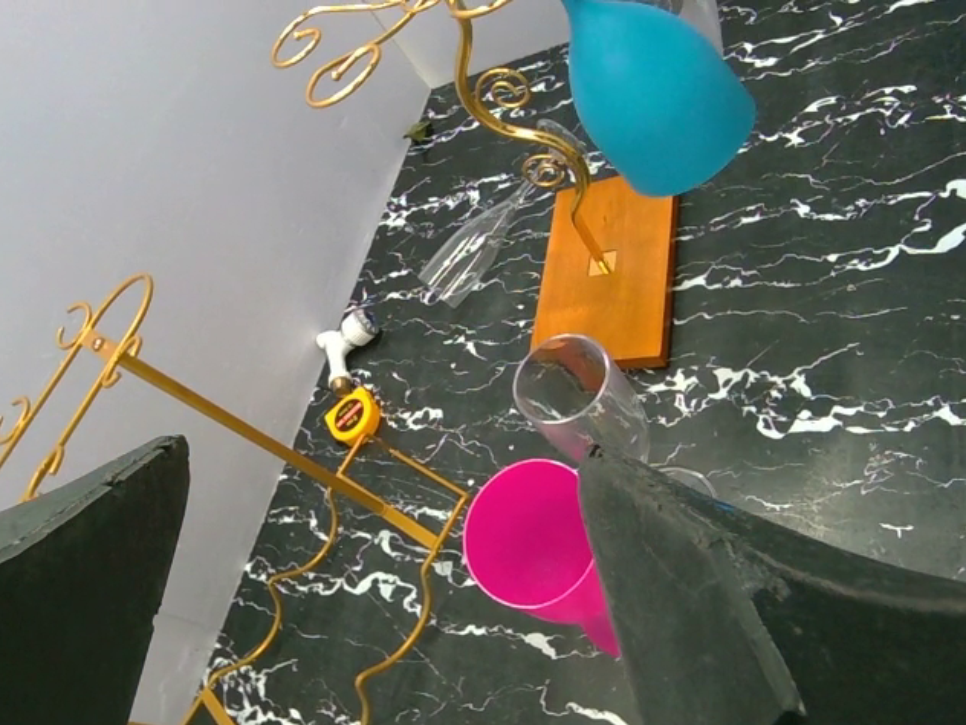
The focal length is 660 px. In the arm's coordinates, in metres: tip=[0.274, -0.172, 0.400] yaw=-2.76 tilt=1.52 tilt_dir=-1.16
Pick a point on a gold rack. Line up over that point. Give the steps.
Gold rack: pixel (121, 351)
Spot straight below the gripper: (740, 707)
Offset right in the picture ≈ -0.220 m
Offset up in the picture ≈ 0.161 m
Picture right, in the arm's axes = (cos(yaw), sin(yaw)) = (cos(-2.76), sin(-2.76)) = (-0.928, -0.372)
Picture up, in the arm's axes = (-sin(yaw), cos(yaw)) = (0.372, -0.928)
Move = offset right × picture right + offset up × picture up = -0.220 × (-0.928, -0.372) + 0.161 × (0.372, -0.928) = (0.264, -0.068) m
Goal = tip + move = (0.274, -0.172) + (0.264, -0.068) = (0.538, -0.240) m
Length of the move = √(0.264² + (-0.068)²) = 0.273 m
Lined up before moving (within 0.02 m)? 0.273 ≥ 0.02, so no
